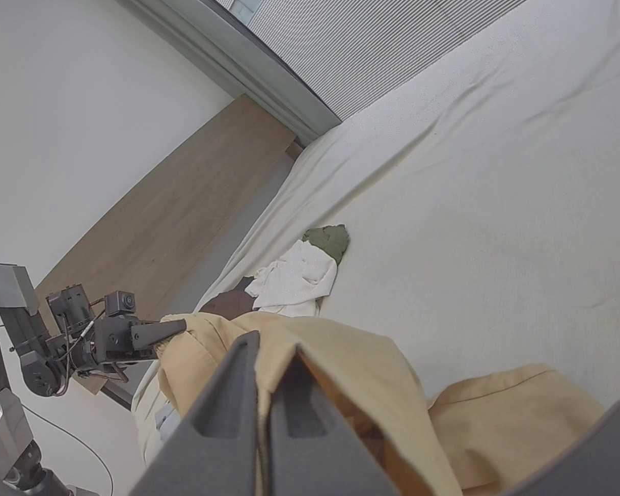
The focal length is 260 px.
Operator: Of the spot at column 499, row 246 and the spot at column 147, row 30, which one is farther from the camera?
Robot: The spot at column 147, row 30
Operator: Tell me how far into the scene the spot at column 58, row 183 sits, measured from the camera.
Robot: Roughly 71.1 centimeters
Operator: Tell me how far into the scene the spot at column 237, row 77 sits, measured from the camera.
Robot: Roughly 114.4 centimeters
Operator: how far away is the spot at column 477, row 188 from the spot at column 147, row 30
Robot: Roughly 172.6 centimeters
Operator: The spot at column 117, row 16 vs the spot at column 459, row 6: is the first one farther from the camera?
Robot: Yes
